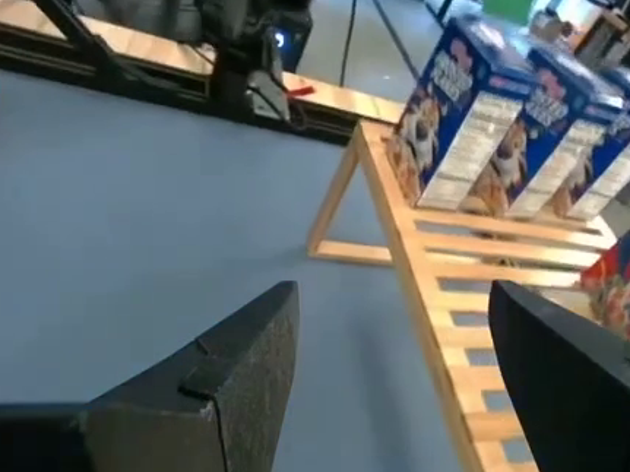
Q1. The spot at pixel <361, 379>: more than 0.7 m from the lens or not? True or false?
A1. false

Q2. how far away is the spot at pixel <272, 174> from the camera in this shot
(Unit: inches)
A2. 24.0 in

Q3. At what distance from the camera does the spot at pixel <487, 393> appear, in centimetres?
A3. 26.2 cm

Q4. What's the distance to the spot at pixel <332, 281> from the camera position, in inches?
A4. 20.3 in

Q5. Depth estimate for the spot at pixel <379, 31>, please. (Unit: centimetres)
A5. 367.4 cm

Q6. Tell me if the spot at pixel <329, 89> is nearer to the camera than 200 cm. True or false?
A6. true

